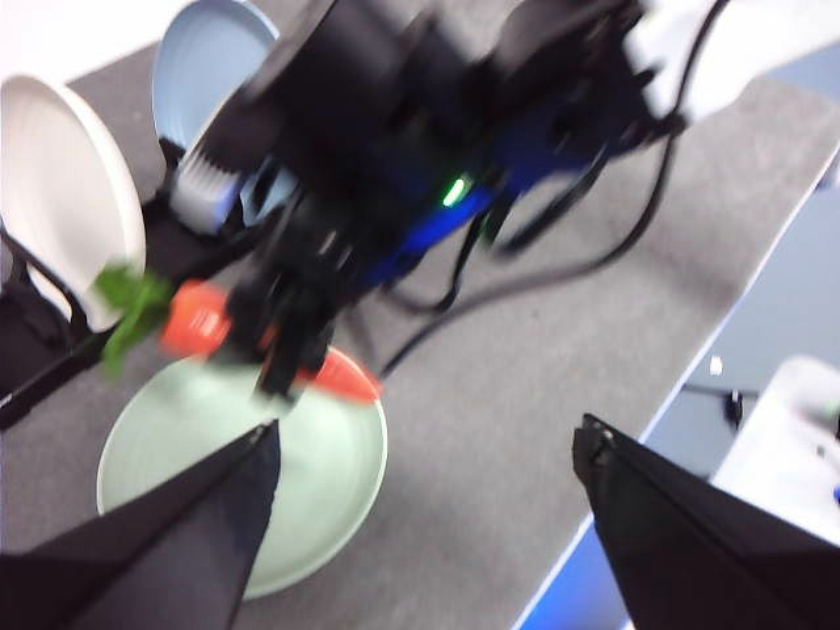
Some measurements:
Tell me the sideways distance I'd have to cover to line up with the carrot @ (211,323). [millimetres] Left by 109 mm
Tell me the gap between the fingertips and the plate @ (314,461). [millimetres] About 336 mm
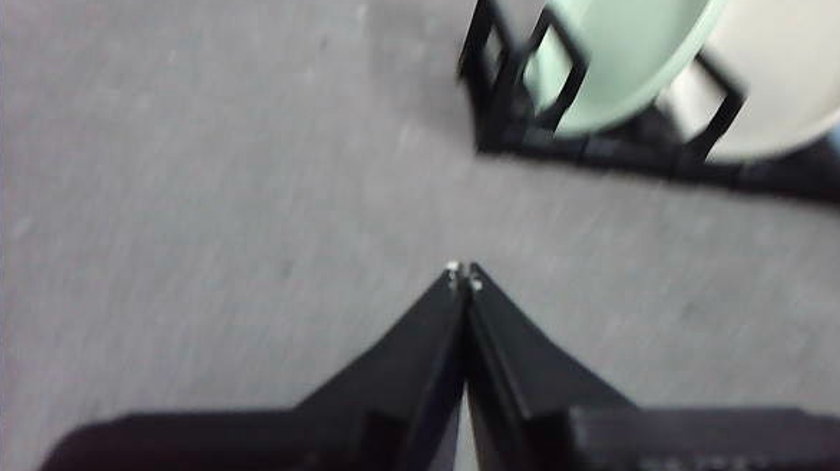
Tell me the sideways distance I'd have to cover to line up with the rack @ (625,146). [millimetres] Right by 114 mm
